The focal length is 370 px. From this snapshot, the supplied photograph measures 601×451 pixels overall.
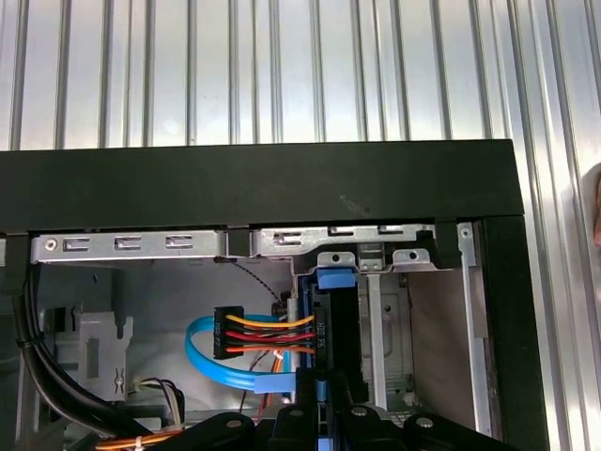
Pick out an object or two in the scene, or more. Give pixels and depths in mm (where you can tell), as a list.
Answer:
- disk (329, 338): 169 mm
- blue data cable (223, 373)
- metal drive cage (393, 320): 322 mm

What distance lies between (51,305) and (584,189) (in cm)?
44.5

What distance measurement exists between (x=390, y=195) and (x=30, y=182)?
15.4 cm

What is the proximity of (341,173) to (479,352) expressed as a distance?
0.098m

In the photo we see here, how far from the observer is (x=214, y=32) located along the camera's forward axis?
35.7 cm

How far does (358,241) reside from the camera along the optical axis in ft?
0.540

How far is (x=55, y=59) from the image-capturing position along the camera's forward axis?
0.347 metres

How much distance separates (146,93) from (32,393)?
26.2 cm

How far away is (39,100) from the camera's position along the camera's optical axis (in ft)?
1.120

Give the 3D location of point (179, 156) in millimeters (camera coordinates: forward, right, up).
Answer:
(160, -52, 32)

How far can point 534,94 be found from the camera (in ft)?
1.171

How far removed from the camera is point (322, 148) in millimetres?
162

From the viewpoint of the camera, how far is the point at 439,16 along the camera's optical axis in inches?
14.50

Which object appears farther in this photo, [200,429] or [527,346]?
[527,346]

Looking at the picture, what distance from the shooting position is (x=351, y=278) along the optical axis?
16.7cm

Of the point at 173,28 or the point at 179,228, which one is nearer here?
the point at 179,228

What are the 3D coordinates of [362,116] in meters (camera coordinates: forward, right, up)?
(0.351, 0.059, 0.108)

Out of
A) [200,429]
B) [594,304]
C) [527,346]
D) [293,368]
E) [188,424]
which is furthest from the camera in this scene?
[594,304]
